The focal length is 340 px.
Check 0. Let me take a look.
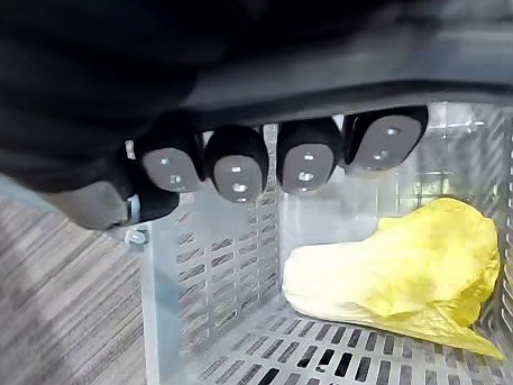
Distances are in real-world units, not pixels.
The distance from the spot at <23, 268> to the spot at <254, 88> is 43.9 inches.
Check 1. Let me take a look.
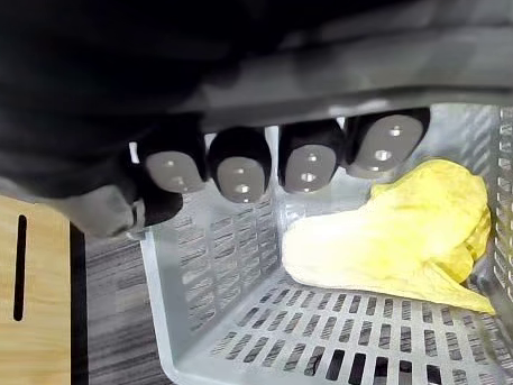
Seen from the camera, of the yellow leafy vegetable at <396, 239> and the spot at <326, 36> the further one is the yellow leafy vegetable at <396, 239>.
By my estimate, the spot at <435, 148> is 13.9 inches from the camera.
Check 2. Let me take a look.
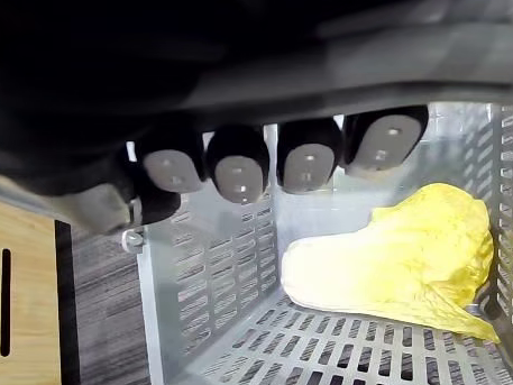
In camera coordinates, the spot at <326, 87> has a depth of 2.6 inches.
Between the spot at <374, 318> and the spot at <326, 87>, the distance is 11.7 inches.
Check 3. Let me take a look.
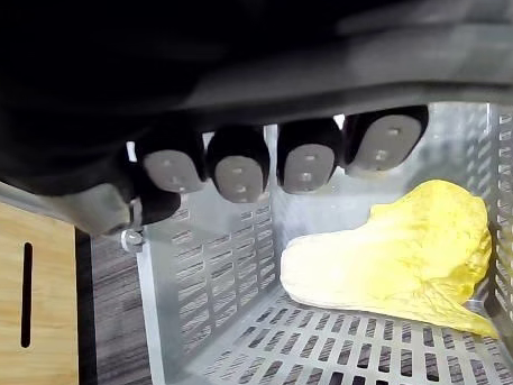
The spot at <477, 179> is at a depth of 12.2 inches.
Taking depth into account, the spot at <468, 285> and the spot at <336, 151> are 10.9 inches apart.
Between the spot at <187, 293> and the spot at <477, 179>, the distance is 10.6 inches.
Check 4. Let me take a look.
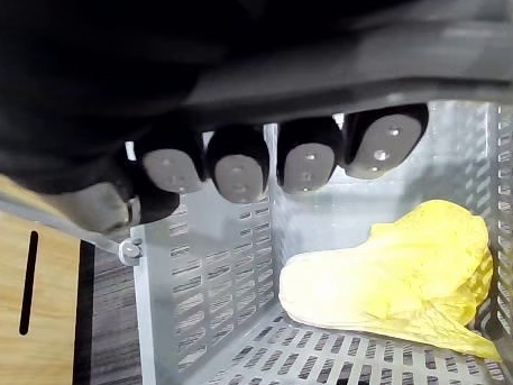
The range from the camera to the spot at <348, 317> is 11.9 inches.
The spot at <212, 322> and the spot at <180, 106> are 9.2 inches apart.
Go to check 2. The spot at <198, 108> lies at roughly 2.8 inches from the camera.
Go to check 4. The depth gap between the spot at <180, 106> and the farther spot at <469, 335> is 8.0 inches.
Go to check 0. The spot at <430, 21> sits 2.4 inches from the camera.
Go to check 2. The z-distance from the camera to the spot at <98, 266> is 32.8 inches.
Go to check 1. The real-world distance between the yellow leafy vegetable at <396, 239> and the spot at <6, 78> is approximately 13.5 inches.
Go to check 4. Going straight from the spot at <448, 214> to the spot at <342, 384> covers 6.7 inches.
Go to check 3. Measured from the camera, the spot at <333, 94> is 2.6 inches away.
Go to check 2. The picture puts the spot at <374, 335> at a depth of 11.0 inches.
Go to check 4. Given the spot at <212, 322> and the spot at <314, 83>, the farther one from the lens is the spot at <212, 322>.
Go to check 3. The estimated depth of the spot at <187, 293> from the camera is 9.8 inches.
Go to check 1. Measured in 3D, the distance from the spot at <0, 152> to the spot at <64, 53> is 1.0 inches.
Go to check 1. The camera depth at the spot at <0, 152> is 2.3 inches.
